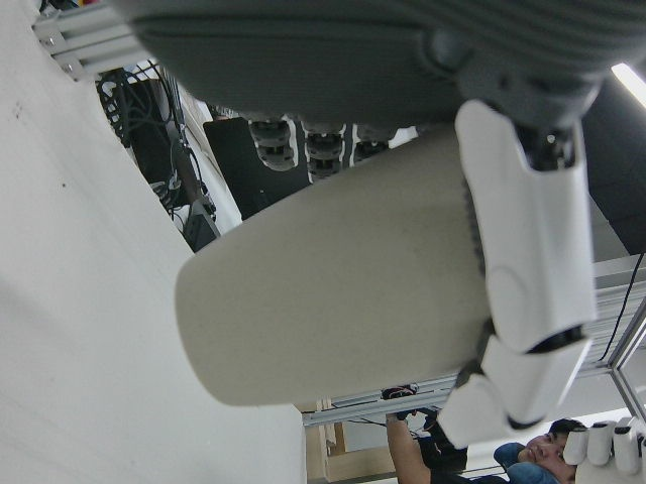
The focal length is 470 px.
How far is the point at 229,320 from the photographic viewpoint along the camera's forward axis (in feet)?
0.394

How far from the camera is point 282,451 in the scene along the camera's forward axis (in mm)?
1110

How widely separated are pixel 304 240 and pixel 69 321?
422 mm

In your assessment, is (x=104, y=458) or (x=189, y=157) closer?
(x=104, y=458)

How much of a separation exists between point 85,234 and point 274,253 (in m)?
0.459

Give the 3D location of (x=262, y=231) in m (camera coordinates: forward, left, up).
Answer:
(0.121, 0.016, 0.002)

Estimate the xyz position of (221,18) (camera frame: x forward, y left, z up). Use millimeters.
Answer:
(70, 15, 33)

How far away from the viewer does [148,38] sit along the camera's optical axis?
7.3 cm

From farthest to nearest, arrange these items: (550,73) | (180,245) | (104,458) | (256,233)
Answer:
1. (180,245)
2. (104,458)
3. (256,233)
4. (550,73)

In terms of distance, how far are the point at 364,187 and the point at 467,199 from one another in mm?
24

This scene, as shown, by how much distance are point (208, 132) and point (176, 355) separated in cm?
48.1

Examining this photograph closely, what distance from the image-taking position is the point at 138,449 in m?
0.524

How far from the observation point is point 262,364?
0.119 meters

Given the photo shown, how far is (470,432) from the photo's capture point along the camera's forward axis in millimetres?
106

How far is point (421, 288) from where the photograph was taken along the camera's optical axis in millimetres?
103

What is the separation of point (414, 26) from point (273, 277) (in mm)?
67

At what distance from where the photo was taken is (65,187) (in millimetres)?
486

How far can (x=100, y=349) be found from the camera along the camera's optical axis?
19.31 inches

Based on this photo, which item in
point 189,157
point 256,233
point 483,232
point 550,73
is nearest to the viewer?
point 550,73

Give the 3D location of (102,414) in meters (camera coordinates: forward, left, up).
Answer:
(0.473, 0.225, -0.178)

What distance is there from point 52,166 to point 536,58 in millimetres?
513

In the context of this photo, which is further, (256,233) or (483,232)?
(256,233)

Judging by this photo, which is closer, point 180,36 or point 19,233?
point 180,36
